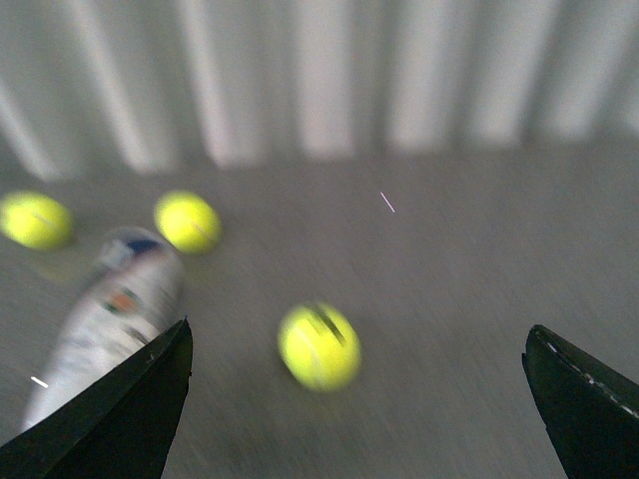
Report the point-to-point distance between the point at (419, 260) and the point at (136, 360). I need it in centimeters.
About 48.9 centimetres
Which is the more faraway one, the point at (299, 182) or the point at (136, 360)?
The point at (299, 182)
What's the range from the camera to the point at (419, 260)? I need it in centimeters.
About 54.0 centimetres
Is the point at (116, 285) located more distant from the camera compared to the point at (141, 419)?
Yep
Estimate the distance between the camera and the point at (236, 344). I need it in centimeters.
About 42.4 centimetres
I want to know how far the point at (466, 36) is from the camera. I need it in centimeters.
About 59.1 centimetres
